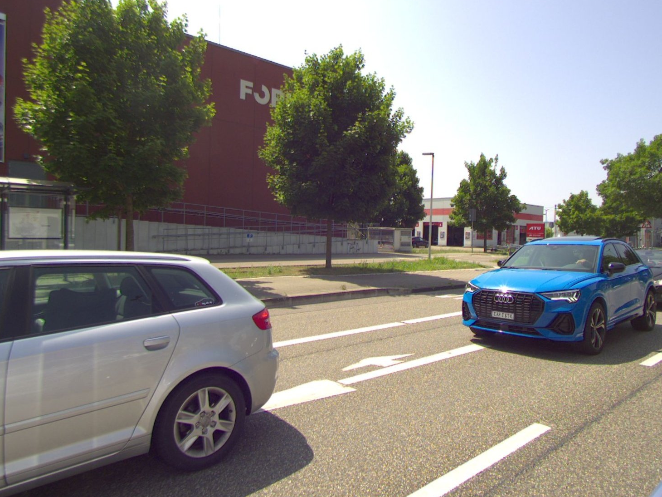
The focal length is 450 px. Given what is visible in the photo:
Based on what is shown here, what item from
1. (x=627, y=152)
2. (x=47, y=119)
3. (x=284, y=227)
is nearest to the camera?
(x=47, y=119)

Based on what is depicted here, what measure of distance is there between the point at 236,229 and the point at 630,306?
21700mm

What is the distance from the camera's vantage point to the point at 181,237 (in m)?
24.0

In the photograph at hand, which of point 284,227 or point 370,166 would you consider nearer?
point 370,166

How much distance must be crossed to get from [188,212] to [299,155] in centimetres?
1228

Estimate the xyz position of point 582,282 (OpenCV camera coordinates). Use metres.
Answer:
(3.38, 0.44, 6.06)

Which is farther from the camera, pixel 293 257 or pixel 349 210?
pixel 293 257

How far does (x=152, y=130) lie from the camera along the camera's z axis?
11804 millimetres

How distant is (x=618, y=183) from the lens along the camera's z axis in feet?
122

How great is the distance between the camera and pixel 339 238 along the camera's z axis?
103ft

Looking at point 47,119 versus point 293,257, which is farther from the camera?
point 293,257

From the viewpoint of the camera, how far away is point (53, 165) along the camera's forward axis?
11.0 metres

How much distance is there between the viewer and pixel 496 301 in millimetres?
6529

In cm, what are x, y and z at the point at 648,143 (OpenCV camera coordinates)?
(2772, -886, 3922)

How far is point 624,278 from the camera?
22.6 feet

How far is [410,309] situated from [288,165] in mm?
7752

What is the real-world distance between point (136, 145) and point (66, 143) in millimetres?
1980

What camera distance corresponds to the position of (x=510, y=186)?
130ft

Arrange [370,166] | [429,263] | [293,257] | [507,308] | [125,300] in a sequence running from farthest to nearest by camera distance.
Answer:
[293,257], [429,263], [370,166], [507,308], [125,300]

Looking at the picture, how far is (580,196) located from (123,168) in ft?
186

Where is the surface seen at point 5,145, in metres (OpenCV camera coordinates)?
(-14.69, -4.50, 20.20)

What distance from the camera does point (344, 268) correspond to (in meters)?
17.9

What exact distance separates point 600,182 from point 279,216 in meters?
31.0
